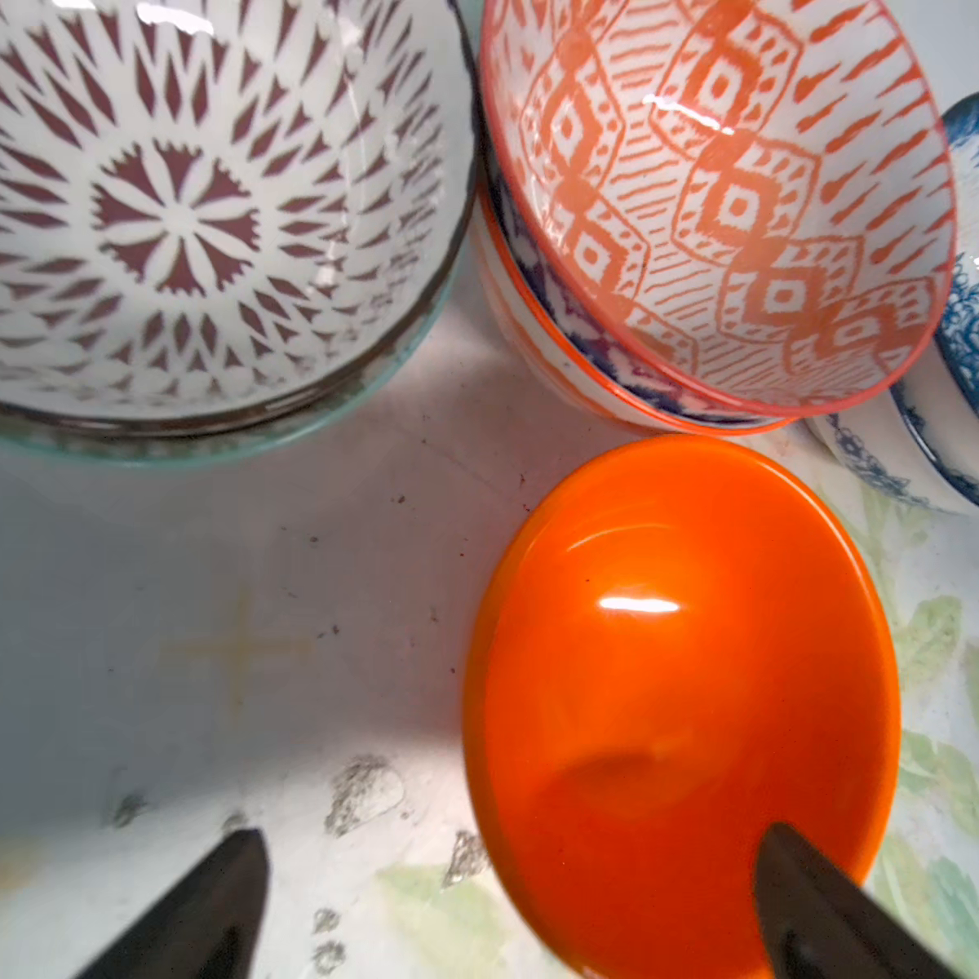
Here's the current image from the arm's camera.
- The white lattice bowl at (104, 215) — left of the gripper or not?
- yep
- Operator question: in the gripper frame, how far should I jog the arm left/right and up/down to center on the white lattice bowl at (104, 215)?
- The in-plane displacement from the gripper axis to the white lattice bowl at (104, 215) amounts to 0.088 meters to the left and 0.090 meters up.
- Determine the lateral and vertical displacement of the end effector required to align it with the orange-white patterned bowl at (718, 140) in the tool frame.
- The horizontal and vertical correction to target the orange-white patterned bowl at (718, 140) is 0.060 meters to the right and 0.109 meters up.
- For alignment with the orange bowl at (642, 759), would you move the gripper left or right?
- To grasp the orange bowl at (642, 759), the jaws have to slide right.
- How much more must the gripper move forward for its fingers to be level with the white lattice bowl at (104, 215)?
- Measured along the approach axis, the fingertips are short of the white lattice bowl at (104, 215) by 0.073 meters.
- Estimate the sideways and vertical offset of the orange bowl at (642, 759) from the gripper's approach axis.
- To center the orange bowl at (642, 759) on the tool axis, the gripper moves 0.036 meters to the right and 0.030 meters down.
